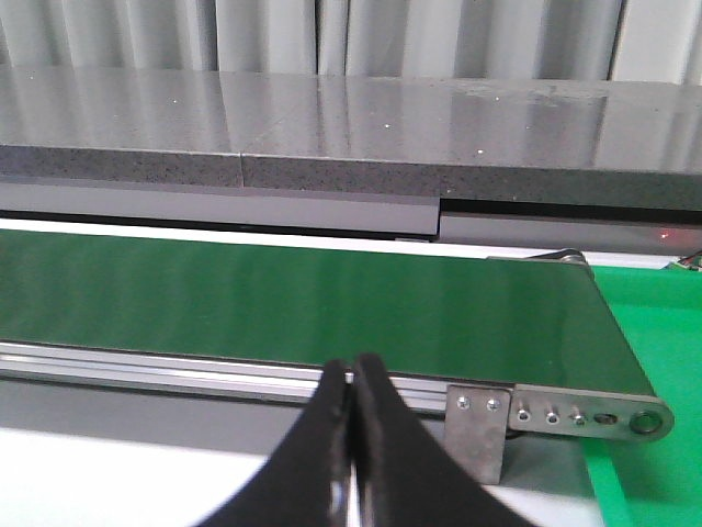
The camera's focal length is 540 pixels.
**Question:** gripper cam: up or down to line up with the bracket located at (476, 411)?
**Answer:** down

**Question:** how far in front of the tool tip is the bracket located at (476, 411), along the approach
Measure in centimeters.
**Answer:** 15.3

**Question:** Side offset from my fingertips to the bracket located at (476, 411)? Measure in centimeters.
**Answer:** right 6.7

